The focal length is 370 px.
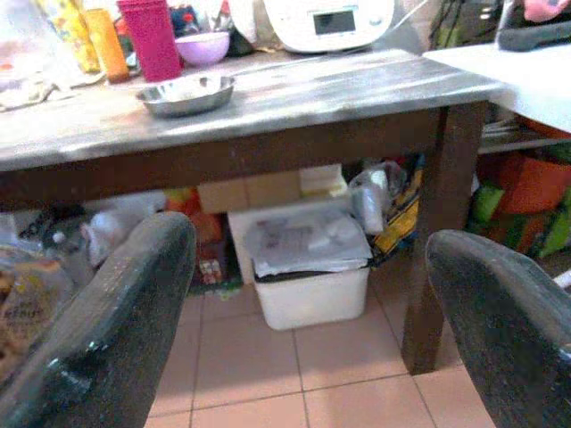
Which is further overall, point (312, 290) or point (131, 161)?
point (312, 290)

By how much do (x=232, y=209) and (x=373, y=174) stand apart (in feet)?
1.45

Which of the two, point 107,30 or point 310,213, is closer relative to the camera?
point 107,30

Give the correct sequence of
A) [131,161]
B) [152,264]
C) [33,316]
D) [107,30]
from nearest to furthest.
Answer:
1. [152,264]
2. [131,161]
3. [107,30]
4. [33,316]

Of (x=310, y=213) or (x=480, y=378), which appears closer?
(x=480, y=378)

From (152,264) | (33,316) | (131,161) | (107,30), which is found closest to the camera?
(152,264)

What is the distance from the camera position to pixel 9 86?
30.19 inches

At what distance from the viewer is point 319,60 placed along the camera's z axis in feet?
2.60

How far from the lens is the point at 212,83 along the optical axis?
2.010 feet

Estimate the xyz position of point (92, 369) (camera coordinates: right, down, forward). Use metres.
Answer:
(-0.030, 0.024, 0.055)

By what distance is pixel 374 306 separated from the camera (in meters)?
1.13

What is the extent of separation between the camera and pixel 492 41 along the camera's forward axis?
2.831 ft

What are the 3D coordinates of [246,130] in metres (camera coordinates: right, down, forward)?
(-0.057, -0.110, 0.484)

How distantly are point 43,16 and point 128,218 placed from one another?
1.893 feet

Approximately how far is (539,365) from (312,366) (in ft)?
3.25

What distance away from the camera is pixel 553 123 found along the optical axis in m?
0.47

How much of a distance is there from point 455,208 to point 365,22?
467 millimetres

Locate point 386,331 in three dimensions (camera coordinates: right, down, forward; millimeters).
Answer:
(279, 338, 1043)

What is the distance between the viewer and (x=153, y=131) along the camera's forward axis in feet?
1.61

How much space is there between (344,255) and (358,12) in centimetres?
57.3

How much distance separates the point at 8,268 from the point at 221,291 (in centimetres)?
59.9

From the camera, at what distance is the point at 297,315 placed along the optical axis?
3.459 ft

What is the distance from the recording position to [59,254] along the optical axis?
3.172 ft
